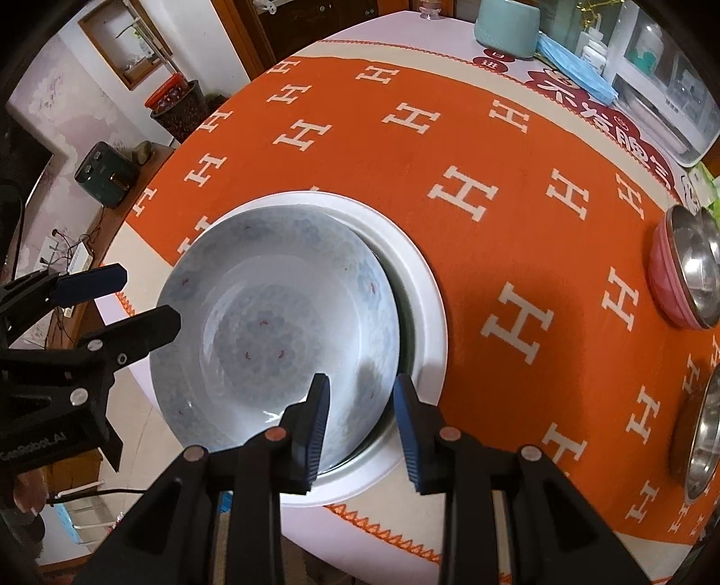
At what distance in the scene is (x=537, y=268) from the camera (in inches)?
6.97

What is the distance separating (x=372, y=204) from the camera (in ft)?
0.674

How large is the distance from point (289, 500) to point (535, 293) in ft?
0.730

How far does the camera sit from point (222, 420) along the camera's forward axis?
0.163m

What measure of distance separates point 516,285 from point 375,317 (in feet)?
0.357

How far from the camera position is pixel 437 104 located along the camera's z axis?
23.1 cm

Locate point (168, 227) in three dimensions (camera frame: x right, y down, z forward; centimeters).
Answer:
(-20.7, -8.8, 23.3)

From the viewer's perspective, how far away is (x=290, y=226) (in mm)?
174

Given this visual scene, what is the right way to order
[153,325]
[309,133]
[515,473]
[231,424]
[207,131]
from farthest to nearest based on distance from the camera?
[207,131], [309,133], [231,424], [153,325], [515,473]

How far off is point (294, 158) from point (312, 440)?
244mm

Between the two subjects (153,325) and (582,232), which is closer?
(153,325)

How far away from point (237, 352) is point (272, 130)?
0.790 feet

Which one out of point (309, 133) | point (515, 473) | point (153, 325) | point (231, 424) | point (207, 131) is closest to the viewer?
point (515, 473)

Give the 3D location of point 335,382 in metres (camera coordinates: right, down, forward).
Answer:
(-0.015, 0.044, 0.162)

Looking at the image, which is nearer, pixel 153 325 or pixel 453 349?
pixel 153 325

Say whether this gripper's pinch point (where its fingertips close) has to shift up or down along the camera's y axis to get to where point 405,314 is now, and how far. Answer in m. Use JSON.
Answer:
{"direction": "up", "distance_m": 0.033}

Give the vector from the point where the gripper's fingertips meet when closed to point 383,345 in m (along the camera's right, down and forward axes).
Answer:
(0.011, -0.017, 0.017)

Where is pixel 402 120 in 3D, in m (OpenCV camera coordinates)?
(0.042, -0.190, 0.227)

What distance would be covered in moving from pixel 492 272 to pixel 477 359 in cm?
6.4

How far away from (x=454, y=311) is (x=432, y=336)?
0.106 feet

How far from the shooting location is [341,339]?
0.167 m

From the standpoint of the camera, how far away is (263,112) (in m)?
0.261

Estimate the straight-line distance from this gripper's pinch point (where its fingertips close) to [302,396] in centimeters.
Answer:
5.3

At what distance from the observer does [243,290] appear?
0.607 feet

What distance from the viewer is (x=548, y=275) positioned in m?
0.175

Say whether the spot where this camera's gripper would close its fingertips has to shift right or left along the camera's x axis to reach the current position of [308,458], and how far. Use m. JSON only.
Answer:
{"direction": "left", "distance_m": 0.017}

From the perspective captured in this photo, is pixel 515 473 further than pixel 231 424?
No
